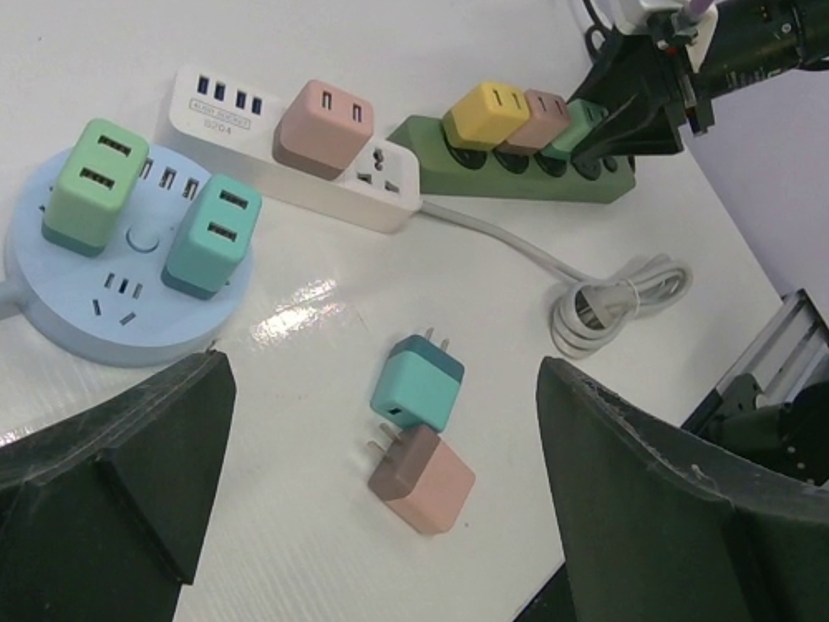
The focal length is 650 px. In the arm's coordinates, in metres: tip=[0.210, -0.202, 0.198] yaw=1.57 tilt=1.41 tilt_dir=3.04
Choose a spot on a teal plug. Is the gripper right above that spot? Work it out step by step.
Teal plug: at (420, 382)
Spot straight below the gripper: (164, 492)
Offset right in the picture ≈ 0.121 m
Offset up in the picture ≈ 0.070 m
Picture right, in the arm's axes = (cos(yaw), sin(yaw)) = (cos(1.57), sin(1.57)) = (0.001, 1.000)
Picture up, in the arm's axes = (-sin(yaw), cos(yaw)) = (-1.000, 0.001)
Move = offset right × picture right + offset up × picture up = 0.121 × (0.001, 1.000) + 0.070 × (-1.000, 0.001) = (-0.070, 0.121) m
Goal = tip + move = (0.210, -0.202) + (-0.070, 0.121) = (0.140, -0.081) m
Distance to move = √((-0.070)² + 0.121²) = 0.140 m
Lined up (within 0.02 m)? 0.140 ≥ 0.02, so no
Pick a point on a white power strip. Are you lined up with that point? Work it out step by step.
White power strip: at (221, 121)
Spot straight below the gripper: (164, 492)
Offset right in the picture ≈ -0.013 m (measured in the arm's xy plane; from this camera angle, the point appears right of the landing spot)
Offset up in the picture ≈ 0.187 m
Picture right, in the arm's axes = (cos(yaw), sin(yaw)) = (cos(1.57), sin(1.57)) = (0.001, 1.000)
Picture up, in the arm's axes = (-sin(yaw), cos(yaw)) = (-1.000, 0.001)
Move = offset right × picture right + offset up × picture up = -0.013 × (0.001, 1.000) + 0.187 × (-1.000, 0.001) = (-0.187, -0.013) m
Goal = tip + move = (0.210, -0.202) + (-0.187, -0.013) = (0.023, -0.215) m
Distance to move = √((-0.187)² + (-0.013)²) = 0.187 m
Lined up (within 0.02 m)? 0.187 ≥ 0.02, so no
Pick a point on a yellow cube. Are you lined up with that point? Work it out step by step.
Yellow cube: at (489, 113)
Spot straight below the gripper: (164, 492)
Offset right in the picture ≈ 0.139 m
Offset up in the picture ≈ 0.239 m
Picture right, in the arm's axes = (cos(yaw), sin(yaw)) = (cos(1.57), sin(1.57)) = (0.001, 1.000)
Picture up, in the arm's axes = (-sin(yaw), cos(yaw)) = (-1.000, 0.001)
Move = offset right × picture right + offset up × picture up = 0.139 × (0.001, 1.000) + 0.239 × (-1.000, 0.001) = (-0.239, 0.139) m
Goal = tip + move = (0.210, -0.202) + (-0.239, 0.139) = (-0.029, -0.063) m
Distance to move = √((-0.239)² + 0.139²) = 0.276 m
Lined up (within 0.02 m)? 0.276 ≥ 0.02, so no
